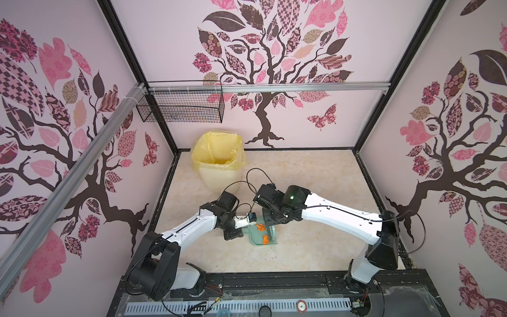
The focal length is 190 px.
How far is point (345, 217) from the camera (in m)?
0.46
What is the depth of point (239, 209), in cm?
97.0
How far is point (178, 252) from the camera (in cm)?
44.1
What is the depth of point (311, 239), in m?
0.88
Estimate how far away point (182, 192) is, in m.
1.03
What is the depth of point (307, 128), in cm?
117.3
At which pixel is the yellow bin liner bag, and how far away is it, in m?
(212, 149), 0.999 m
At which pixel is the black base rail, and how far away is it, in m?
(401, 294), 0.741 m
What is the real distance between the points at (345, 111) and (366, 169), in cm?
39.0
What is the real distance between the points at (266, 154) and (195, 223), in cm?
75.2
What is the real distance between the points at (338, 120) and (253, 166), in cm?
57.6
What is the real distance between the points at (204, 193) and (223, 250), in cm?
32.4
